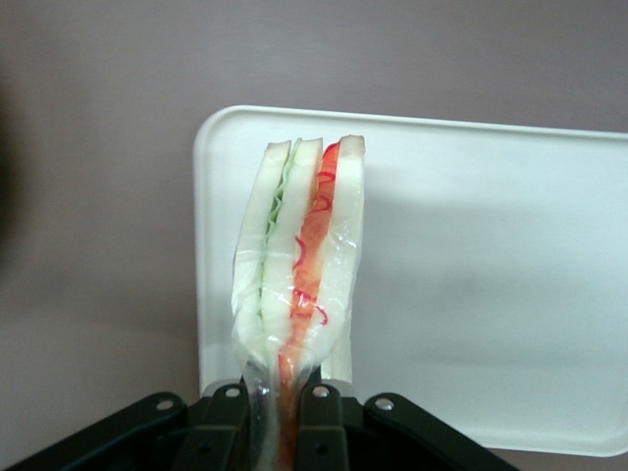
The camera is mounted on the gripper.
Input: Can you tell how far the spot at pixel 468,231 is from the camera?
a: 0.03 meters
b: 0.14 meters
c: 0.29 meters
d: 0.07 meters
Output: c
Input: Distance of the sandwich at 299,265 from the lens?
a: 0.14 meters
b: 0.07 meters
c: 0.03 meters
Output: a
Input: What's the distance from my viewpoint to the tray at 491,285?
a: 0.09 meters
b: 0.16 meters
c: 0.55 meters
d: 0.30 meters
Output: d
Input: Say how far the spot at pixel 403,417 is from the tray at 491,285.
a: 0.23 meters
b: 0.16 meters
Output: a
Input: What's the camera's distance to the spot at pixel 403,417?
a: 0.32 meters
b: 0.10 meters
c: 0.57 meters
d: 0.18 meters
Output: b
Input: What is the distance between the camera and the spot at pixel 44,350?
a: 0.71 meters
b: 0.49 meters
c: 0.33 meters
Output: c
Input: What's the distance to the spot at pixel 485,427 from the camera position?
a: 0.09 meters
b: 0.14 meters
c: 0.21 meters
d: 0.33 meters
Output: d
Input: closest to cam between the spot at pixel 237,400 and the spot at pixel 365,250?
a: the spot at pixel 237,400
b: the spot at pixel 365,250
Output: a
